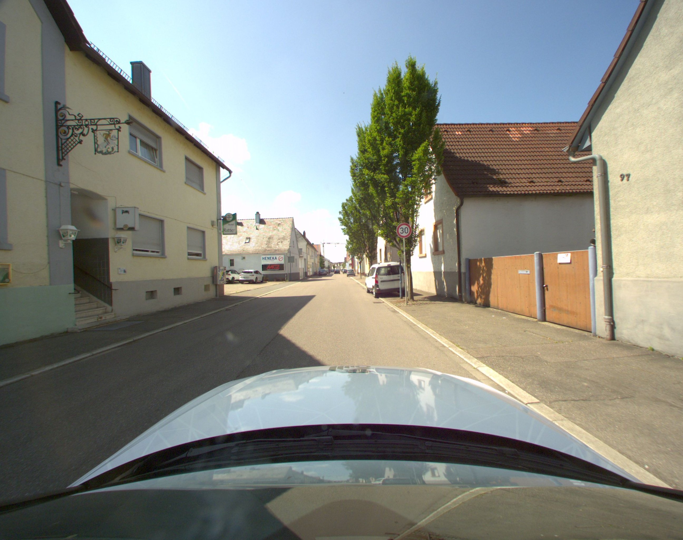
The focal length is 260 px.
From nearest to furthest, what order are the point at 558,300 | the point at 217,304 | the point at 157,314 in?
the point at 558,300, the point at 157,314, the point at 217,304

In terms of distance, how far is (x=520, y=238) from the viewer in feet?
33.6

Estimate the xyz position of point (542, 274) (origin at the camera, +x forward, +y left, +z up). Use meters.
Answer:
(6.38, -4.89, -0.16)

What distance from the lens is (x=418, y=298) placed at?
35.4 ft

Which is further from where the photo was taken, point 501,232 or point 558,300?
point 501,232

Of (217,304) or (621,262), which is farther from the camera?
(217,304)

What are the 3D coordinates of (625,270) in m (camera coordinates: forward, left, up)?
(4.44, -4.85, -0.03)

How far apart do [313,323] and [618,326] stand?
21.0ft

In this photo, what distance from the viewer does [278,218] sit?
38704mm

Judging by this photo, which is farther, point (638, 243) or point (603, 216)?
point (603, 216)

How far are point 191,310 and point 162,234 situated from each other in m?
3.47

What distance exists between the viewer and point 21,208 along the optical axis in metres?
6.09

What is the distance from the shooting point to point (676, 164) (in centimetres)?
372

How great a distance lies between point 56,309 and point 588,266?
41.4ft

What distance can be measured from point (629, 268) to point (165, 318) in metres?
12.1

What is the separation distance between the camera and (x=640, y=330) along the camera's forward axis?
4.22 metres

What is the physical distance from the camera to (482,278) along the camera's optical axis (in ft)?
29.8

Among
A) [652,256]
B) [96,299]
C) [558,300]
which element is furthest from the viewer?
[96,299]

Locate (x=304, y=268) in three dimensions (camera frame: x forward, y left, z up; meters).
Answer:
(47.52, 7.84, 0.10)

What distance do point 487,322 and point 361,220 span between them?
56.7 ft

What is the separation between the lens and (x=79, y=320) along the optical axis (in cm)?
724

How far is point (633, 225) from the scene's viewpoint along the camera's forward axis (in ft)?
14.0

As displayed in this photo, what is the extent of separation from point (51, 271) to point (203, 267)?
287 inches
